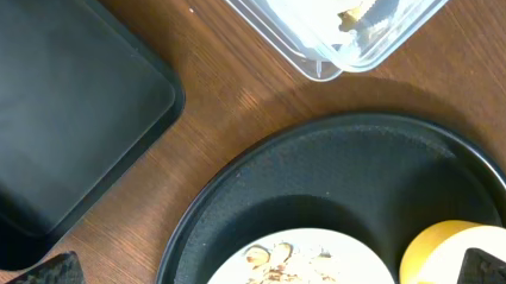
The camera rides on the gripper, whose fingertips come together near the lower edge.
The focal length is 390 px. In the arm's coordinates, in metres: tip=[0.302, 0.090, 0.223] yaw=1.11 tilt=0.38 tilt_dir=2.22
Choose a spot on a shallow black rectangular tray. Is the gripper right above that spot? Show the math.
Shallow black rectangular tray: pixel (39, 99)
Going straight down, the gripper lands at: (224, 142)
Offset right in the image ≈ -0.139 m
Offset up in the image ≈ 0.036 m
Image right, in the arm's axes = (cos(yaw), sin(yaw)) = (cos(1.11), sin(1.11)) = (0.445, 0.896)
Image up, in the arm's axes = (-sin(yaw), cos(yaw)) = (-0.896, 0.445)
Move = offset right × image right + offset up × image up = -0.139 × (0.445, 0.896) + 0.036 × (-0.896, 0.445) = (-0.094, -0.109) m
New position = tip + move = (0.302, 0.090) + (-0.094, -0.109) = (0.208, -0.019) m
Length of the move = √((-0.094)² + (-0.109)²) = 0.144 m
Lined up (within 0.02 m)? 0.144 ≥ 0.02, so no
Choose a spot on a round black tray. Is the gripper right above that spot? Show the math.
Round black tray: pixel (364, 175)
Going straight down, the gripper lands at: (224, 142)
Offset right in the image ≈ 0.124 m
Offset up in the image ≈ -0.030 m
Image right, in the arm's axes = (cos(yaw), sin(yaw)) = (cos(1.11), sin(1.11)) = (0.445, 0.896)
Image up, in the arm's axes = (-sin(yaw), cos(yaw)) = (-0.896, 0.445)
Move = offset right × image right + offset up × image up = 0.124 × (0.445, 0.896) + (-0.030) × (-0.896, 0.445) = (0.082, 0.098) m
New position = tip + move = (0.302, 0.090) + (0.082, 0.098) = (0.384, 0.188) m
Length of the move = √(0.082² + 0.098²) = 0.128 m
Lined up (within 0.02 m)? 0.128 ≥ 0.02, so no
